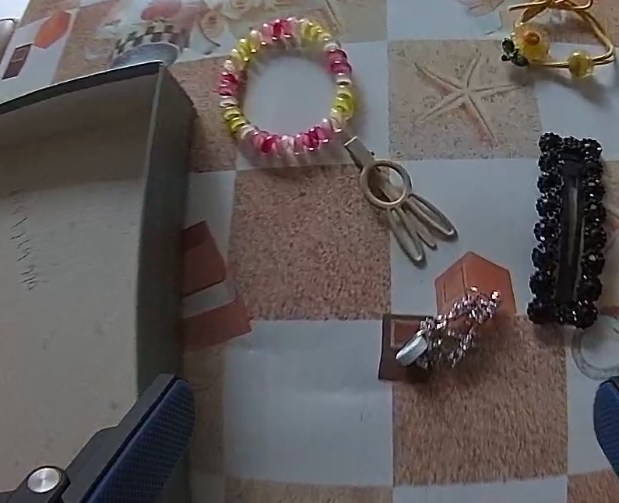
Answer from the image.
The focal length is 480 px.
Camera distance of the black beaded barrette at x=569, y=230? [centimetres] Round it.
about 16 centimetres
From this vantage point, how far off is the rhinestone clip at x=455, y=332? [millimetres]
about 169 millimetres
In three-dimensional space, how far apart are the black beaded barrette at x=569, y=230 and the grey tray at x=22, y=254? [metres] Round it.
about 0.25 metres
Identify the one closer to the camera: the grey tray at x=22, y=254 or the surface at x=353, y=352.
the surface at x=353, y=352
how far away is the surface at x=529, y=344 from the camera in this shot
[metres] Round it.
about 0.16 metres
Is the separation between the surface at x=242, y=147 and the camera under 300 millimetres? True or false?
true
